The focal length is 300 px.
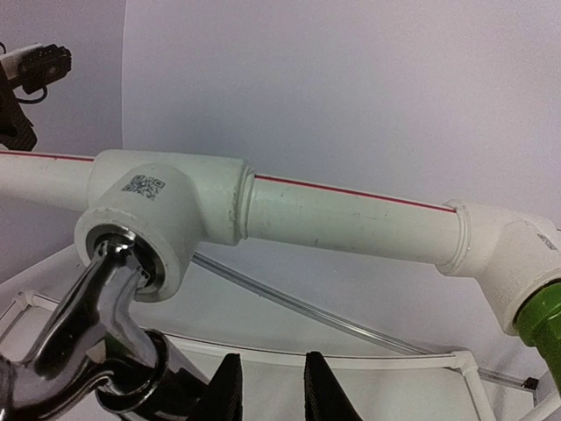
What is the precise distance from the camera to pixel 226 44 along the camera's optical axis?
491mm

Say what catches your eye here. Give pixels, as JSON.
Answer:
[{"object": "green faucet", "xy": [543, 329]}, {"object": "tee fitting", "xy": [166, 210]}, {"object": "chrome faucet", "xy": [95, 332]}]

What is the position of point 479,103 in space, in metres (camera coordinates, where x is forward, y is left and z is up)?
(0.337, -0.287, 0.149)

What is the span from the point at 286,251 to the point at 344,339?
20.5 cm

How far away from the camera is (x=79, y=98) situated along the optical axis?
1.860ft

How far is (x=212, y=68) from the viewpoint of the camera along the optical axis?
0.523 metres

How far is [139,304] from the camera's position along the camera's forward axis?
53.0 cm

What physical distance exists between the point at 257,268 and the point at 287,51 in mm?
436

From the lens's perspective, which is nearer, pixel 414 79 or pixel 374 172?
pixel 414 79

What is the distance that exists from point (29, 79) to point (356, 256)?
1.750 feet

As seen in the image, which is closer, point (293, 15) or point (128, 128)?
point (293, 15)

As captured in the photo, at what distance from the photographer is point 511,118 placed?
32.0 cm

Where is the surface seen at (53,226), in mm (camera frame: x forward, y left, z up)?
(603, 540, -38)

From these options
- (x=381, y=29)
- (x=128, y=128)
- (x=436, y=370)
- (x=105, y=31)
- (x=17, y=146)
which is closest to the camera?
(x=17, y=146)

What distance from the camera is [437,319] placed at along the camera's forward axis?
478 millimetres

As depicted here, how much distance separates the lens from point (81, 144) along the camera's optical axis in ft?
2.013

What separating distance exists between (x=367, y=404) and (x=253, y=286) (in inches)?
13.23

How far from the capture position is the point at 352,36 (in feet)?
1.280
